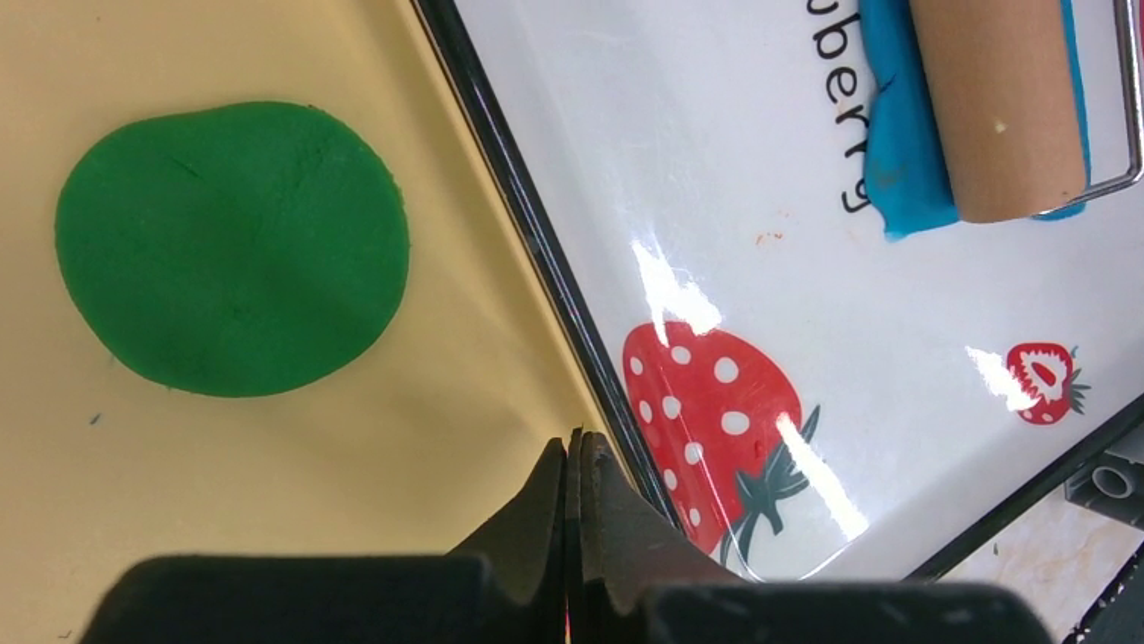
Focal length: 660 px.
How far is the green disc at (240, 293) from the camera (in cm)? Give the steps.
Real size ≈ 5.8 cm
Edge pixels: (211, 110), (257, 395)
Size in pixels = √((257 - 211)² + (395 - 110)²) = 289 px
Distance = focal length · real size / size in pixels = 660 · 5.8 / 289 = 13.2 cm
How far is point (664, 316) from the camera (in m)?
0.17
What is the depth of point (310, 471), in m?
0.15
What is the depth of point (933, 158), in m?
0.19
